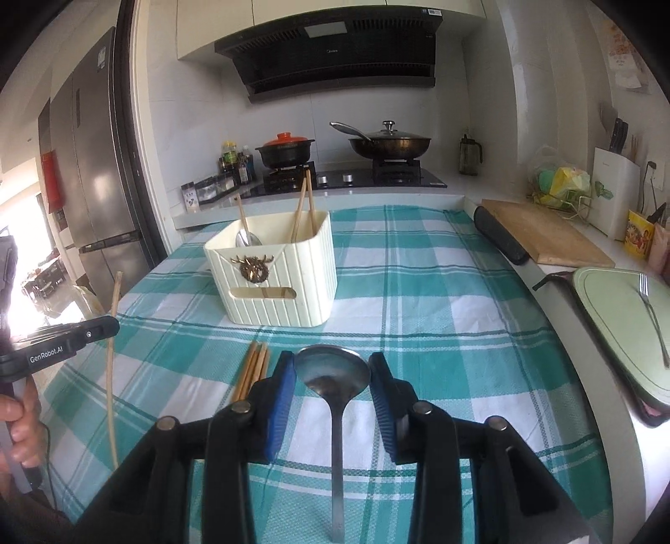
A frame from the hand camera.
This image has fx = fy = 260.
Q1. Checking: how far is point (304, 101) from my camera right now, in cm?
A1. 102 cm.

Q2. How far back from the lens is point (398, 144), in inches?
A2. 30 in.

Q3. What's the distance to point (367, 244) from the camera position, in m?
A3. 0.54 m.

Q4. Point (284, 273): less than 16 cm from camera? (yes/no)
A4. No.

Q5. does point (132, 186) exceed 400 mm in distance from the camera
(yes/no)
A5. Yes.

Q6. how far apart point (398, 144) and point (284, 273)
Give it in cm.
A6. 72 cm.

